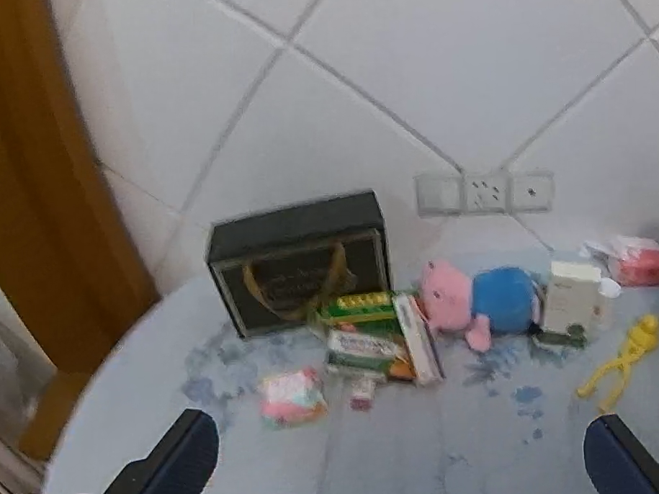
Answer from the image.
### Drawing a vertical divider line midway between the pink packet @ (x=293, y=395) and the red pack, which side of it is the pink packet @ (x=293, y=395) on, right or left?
left

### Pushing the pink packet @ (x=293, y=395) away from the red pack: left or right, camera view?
left

